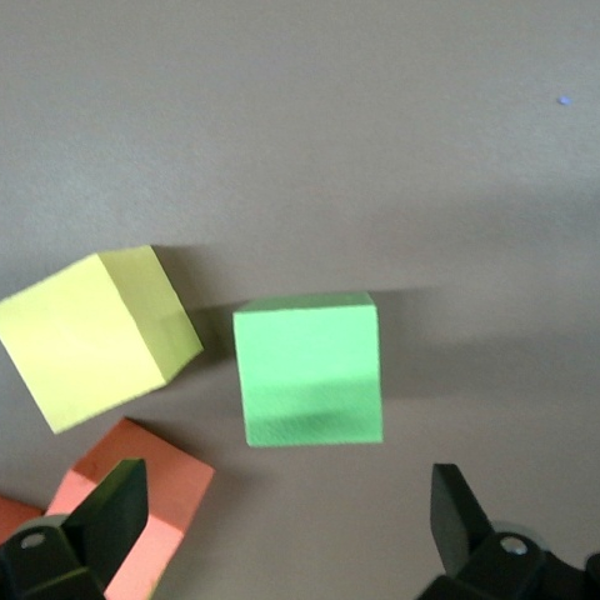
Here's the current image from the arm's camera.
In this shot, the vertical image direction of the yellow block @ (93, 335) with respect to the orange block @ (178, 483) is up.
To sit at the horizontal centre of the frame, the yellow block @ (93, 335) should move right.
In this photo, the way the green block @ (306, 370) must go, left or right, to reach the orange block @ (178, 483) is left.
